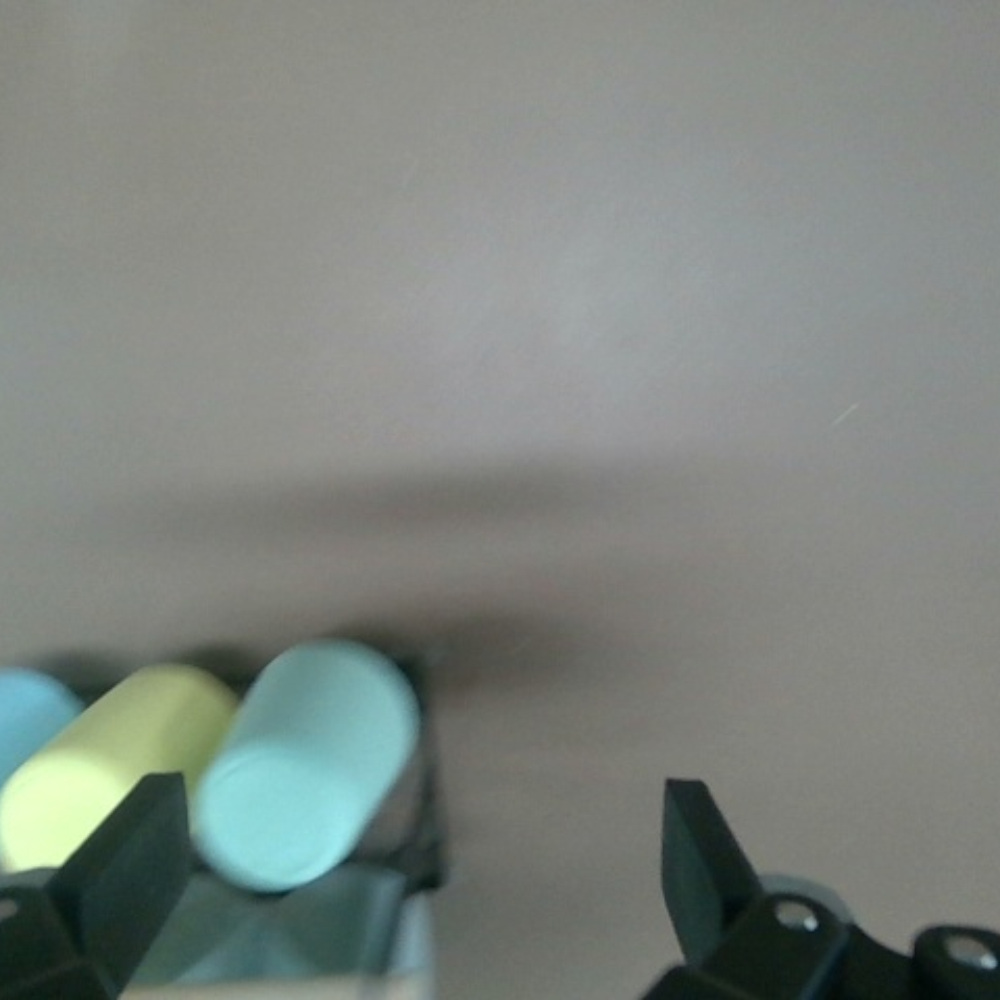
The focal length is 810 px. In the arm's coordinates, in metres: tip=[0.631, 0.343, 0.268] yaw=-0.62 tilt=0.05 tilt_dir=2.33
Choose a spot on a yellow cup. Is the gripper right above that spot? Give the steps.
Yellow cup: at (163, 719)
Spot straight below the gripper: (485, 561)
Gap right in the image ≈ -0.126 m
Gap up in the image ≈ -0.044 m
Image right, in the arm's axes = (cos(yaw), sin(yaw)) = (cos(-0.62), sin(-0.62)) = (0.814, -0.581)
Image up, in the arm's axes = (-sin(yaw), cos(yaw)) = (0.581, 0.814)
Move = gap right * image right + gap up * image up = -0.126 * (0.814, -0.581) + (-0.044) * (0.581, 0.814) = (-0.128, 0.037) m
Target = tip + move = (0.631, 0.343) + (-0.128, 0.037) = (0.503, 0.380) m
Length of the move = sqrt((-0.128)^2 + 0.037^2) = 0.133 m
Lined up (within 0.02 m)? 0.133 >= 0.02, so no
